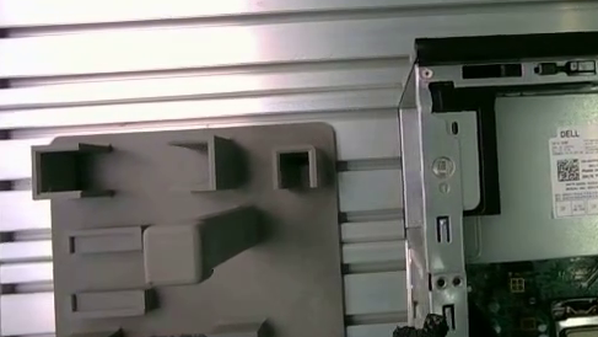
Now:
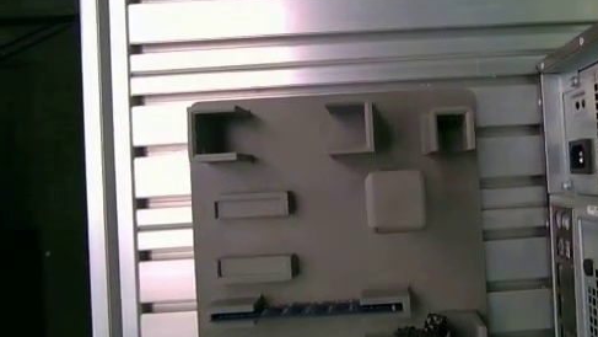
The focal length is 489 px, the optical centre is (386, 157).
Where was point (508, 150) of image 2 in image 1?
[369, 185]
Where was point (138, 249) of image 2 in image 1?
[0, 282]
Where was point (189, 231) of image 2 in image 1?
[50, 265]
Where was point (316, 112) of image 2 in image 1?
[175, 147]
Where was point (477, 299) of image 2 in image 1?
[333, 333]
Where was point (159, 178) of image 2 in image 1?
[24, 212]
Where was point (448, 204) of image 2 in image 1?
[306, 239]
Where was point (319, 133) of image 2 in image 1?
[178, 168]
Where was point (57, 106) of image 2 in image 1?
hidden
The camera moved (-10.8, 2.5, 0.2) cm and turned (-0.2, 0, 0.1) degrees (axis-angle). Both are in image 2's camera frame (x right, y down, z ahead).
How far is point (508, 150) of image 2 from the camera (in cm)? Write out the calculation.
Match in image 1: (369, 185)
Lens distortion: small
With the camera's turn undone = (369, 185) rotated by (0.2, 0, -0.1) degrees = (369, 183)
Parallax in x = 369 - 508 = -139 px
Pixels from centre = 369 - 386 = -17 px
Depth = (focal length × move right - pixels from centre × move ahead) / parallax = (489 × (-10.8) - (-17) × 0.2) / (-139) = (-5281.2 - (-3.4)) / (-139) = -5277.8 / (-139) = 38.0 cm
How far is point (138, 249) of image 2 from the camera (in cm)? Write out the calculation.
Match in image 1: (0, 282)
Lens distortion: too large to triangulate
Depth by eye ≈ 37.3 cm
